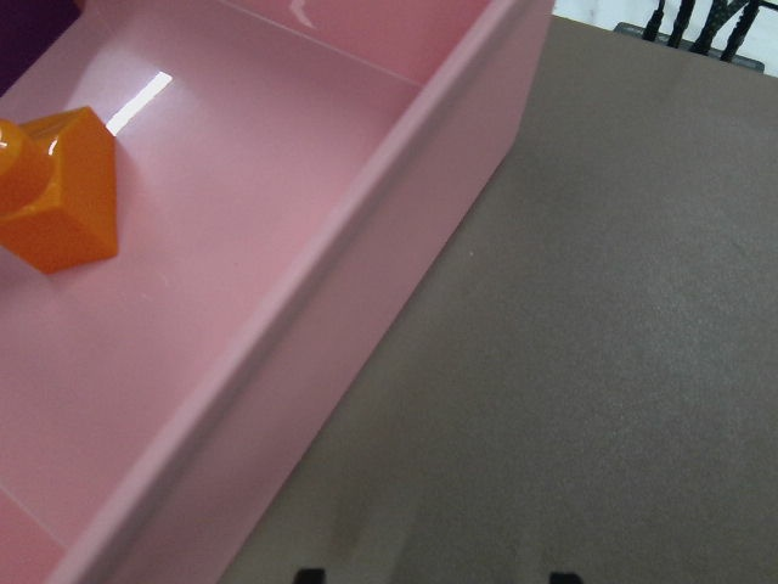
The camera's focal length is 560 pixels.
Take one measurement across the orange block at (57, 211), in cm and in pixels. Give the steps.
True size ≈ 6.1 cm
Endpoints: (54, 116), (59, 269)
Size in the image = √((59 − 54)² + (269 − 116)²) = 153 px
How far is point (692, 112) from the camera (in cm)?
23.3
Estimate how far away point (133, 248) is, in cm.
22.7
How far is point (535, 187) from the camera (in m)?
0.23
